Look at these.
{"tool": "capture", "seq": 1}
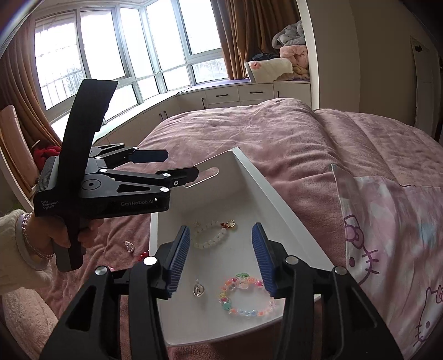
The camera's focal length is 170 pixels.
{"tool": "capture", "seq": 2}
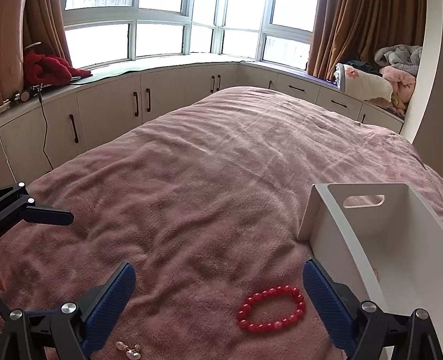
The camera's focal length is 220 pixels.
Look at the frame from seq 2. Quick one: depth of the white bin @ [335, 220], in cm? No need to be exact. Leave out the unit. 19
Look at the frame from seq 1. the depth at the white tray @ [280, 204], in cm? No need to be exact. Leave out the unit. 19
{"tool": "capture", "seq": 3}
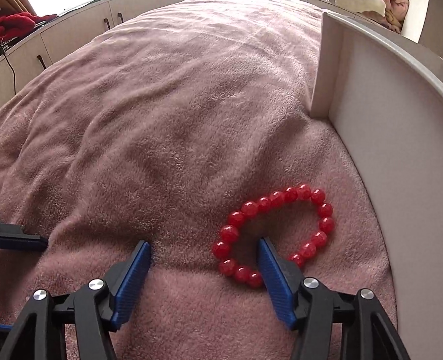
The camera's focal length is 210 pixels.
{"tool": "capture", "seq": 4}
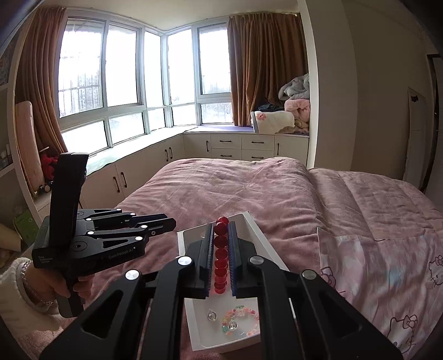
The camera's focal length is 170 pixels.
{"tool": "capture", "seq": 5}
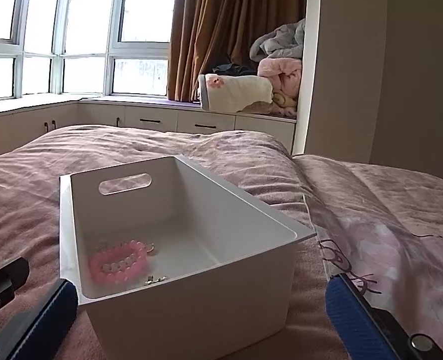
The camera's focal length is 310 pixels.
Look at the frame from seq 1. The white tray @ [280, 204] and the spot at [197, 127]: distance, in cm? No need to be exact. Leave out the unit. 62
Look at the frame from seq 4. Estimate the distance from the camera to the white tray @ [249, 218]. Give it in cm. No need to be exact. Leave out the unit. 40
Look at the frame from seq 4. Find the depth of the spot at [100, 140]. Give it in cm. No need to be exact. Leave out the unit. 150
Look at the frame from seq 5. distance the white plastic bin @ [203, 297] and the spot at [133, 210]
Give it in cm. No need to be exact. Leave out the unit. 29
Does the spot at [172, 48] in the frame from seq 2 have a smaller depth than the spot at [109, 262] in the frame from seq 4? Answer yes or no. No
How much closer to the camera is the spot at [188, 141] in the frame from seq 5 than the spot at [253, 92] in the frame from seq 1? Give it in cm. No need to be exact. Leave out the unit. 55
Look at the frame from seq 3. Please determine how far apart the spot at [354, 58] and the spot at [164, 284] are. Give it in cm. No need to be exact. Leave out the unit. 18
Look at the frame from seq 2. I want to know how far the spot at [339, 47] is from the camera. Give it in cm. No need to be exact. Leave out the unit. 146
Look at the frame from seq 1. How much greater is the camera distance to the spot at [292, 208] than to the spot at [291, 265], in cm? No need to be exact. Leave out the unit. 21
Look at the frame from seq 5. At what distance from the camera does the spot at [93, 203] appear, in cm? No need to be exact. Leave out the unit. 42
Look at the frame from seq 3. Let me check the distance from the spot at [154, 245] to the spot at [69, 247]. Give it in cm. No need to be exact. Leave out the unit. 6
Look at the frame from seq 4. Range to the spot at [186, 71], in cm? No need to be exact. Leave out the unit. 218
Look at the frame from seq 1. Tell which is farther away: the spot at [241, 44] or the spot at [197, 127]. spot at [241, 44]
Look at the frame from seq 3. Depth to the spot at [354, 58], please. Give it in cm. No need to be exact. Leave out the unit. 10
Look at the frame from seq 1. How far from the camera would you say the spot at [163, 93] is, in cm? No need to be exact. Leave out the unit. 230
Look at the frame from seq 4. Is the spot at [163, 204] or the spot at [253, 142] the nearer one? spot at [163, 204]
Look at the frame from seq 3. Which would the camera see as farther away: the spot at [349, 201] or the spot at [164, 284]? spot at [349, 201]
